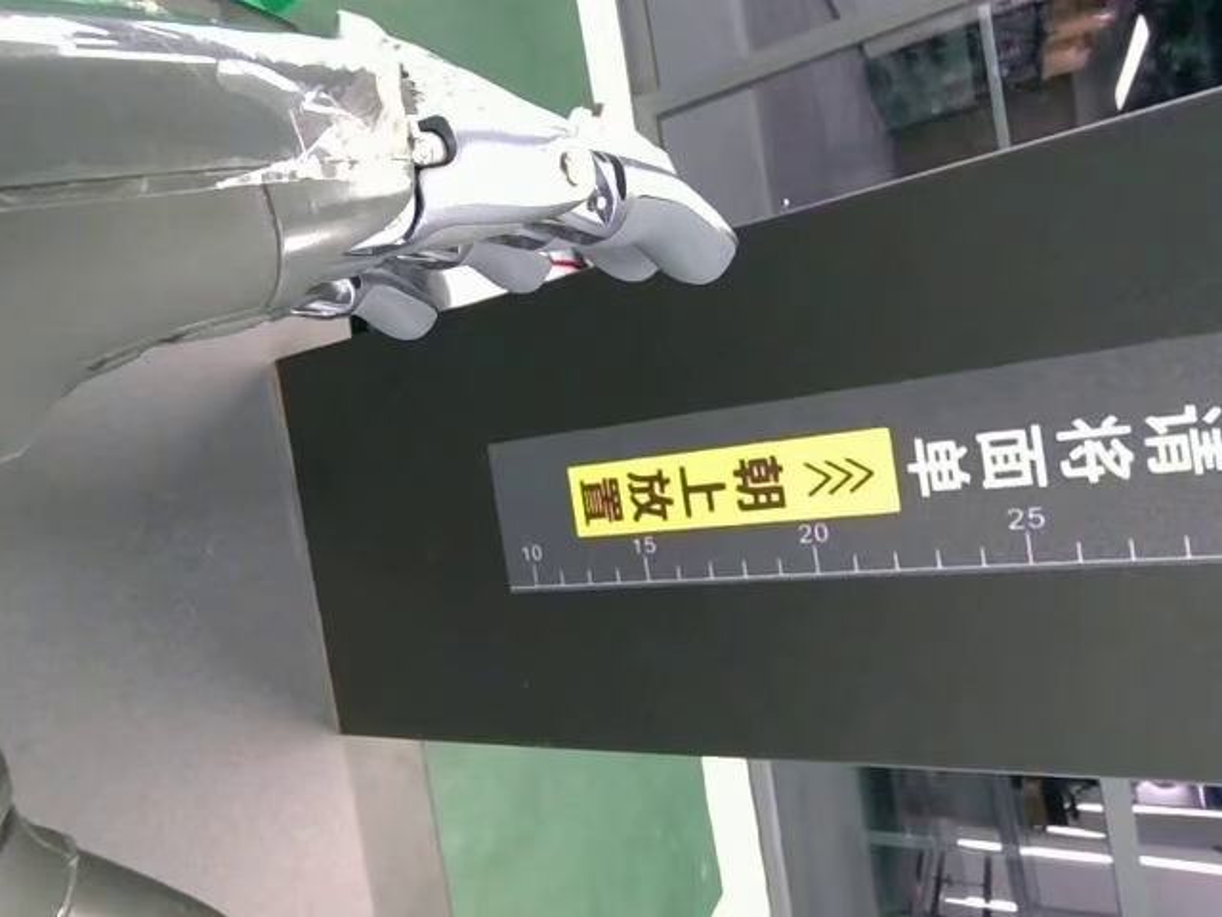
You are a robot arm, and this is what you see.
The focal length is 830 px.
- the yellow label, width
- approx. 2.1 centimetres
- At what distance from the camera does the yellow label appear?
- approx. 21.7 centimetres
- How long is the yellow label, as best you can tell?
- approx. 9.1 centimetres
